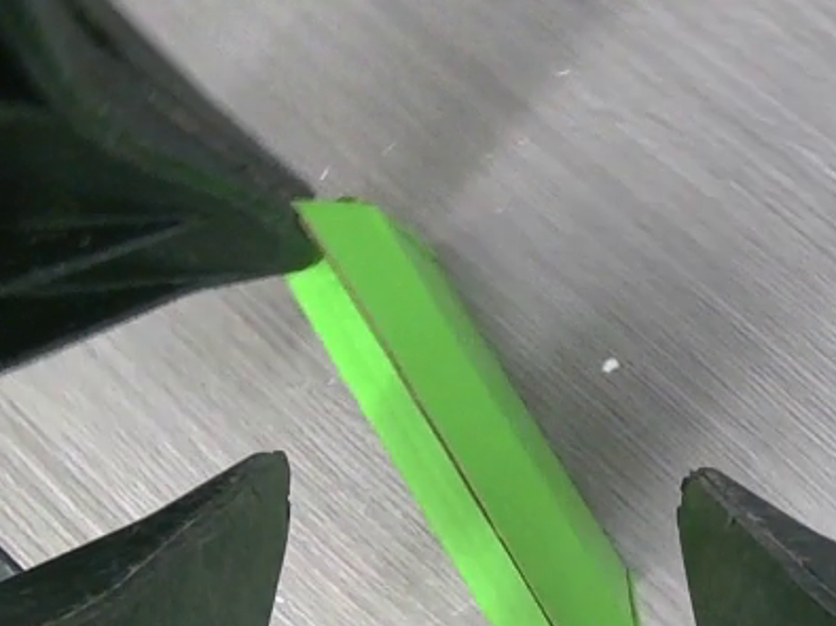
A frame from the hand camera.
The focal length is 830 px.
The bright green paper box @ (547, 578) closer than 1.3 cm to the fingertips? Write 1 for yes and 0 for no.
0
